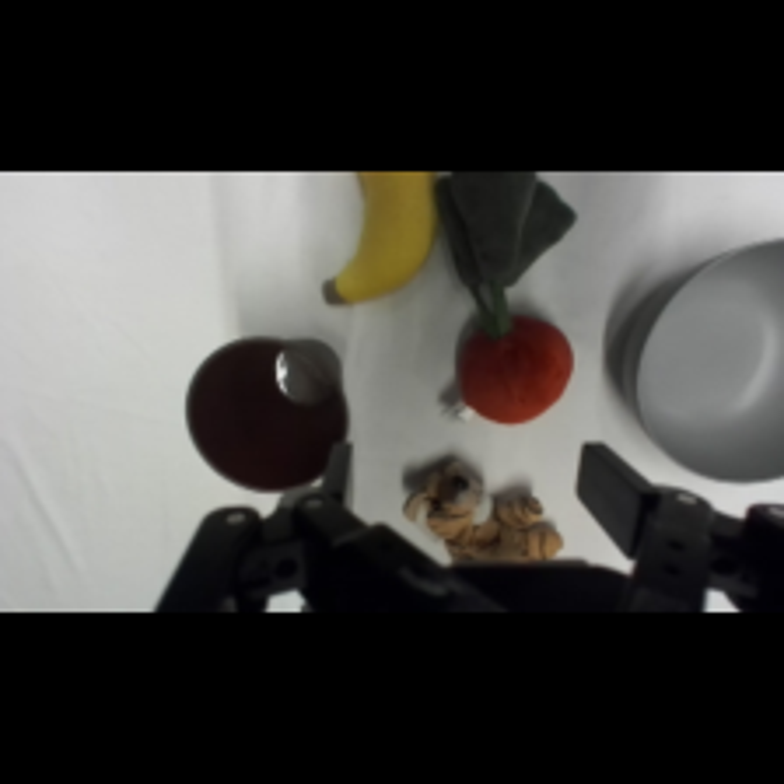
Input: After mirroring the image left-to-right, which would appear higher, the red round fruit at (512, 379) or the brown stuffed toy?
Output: The red round fruit.
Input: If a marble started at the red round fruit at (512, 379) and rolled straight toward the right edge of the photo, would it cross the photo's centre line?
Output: No.
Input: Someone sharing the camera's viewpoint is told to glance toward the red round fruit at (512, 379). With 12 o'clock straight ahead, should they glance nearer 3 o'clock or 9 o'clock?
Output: 3 o'clock.
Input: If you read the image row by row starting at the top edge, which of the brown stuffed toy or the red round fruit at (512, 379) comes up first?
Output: The red round fruit.
